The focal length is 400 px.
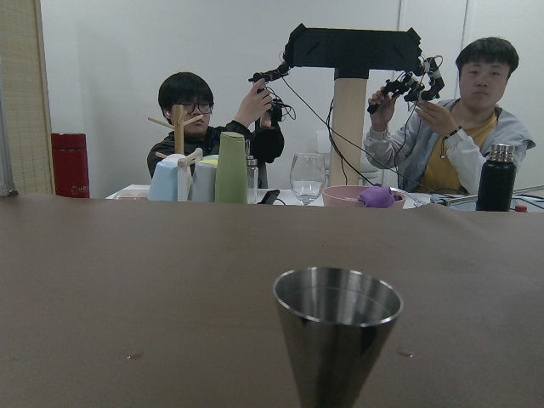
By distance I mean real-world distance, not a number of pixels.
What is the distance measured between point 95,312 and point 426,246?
0.429m

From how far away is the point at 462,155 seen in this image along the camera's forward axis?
1384mm

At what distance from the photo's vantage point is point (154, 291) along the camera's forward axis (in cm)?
39.6

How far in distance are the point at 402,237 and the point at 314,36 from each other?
0.895 m

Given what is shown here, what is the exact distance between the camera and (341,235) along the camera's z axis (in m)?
0.599

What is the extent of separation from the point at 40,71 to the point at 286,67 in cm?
112.7

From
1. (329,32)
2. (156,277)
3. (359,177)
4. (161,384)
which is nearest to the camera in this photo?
(161,384)

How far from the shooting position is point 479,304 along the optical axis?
39.2 centimetres

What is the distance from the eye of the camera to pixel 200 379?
0.271 meters

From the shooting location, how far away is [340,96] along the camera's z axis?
4.302 ft

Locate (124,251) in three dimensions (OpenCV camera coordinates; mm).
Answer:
(-187, 57, 501)

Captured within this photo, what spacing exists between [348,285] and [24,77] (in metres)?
1.880

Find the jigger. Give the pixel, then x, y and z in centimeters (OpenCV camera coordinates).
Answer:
(337,332), at (2.1, 4.1, 12.7)

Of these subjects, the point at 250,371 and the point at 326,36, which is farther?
the point at 326,36

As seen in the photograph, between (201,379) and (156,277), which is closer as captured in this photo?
(201,379)

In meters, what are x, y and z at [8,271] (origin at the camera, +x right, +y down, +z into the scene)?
(-0.288, 0.071, 0.429)

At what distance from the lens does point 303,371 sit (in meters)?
0.145

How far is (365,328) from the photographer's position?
12.7 centimetres
